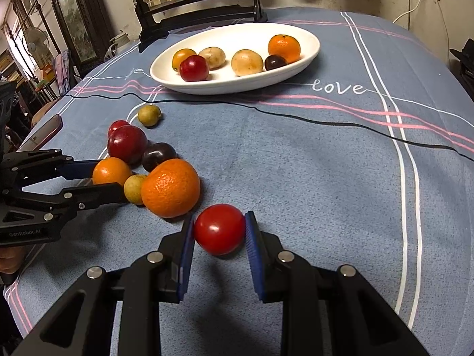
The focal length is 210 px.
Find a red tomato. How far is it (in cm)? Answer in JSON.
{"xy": [219, 230], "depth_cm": 10.7}
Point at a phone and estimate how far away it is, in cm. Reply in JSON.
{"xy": [45, 132], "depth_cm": 33.2}
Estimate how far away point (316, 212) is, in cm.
12.7
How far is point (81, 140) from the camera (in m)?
0.265
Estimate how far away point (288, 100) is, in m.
0.206
